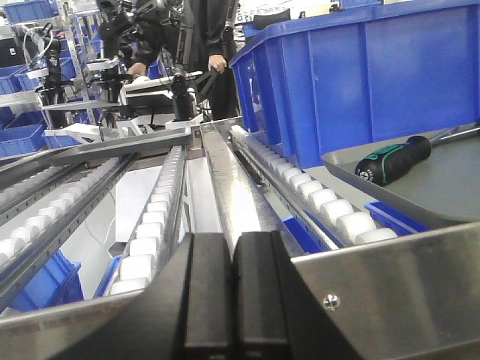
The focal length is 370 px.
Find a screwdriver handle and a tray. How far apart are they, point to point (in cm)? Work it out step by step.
Screwdriver handle: pixel (387, 164), depth ≈ 32.6 cm
Tray: pixel (444, 184), depth ≈ 31.6 cm
Offset across the image ≈ 4.7 cm
Depth offset = 32.6 - 31.6 = 1.0 cm
Total distance = sqrt(offset across the image^2 + depth offset^2) = sqrt(4.7^2 + 1.0^2) = 4.8 cm
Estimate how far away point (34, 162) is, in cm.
93.5
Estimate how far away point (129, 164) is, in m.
0.88
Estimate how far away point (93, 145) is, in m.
0.86
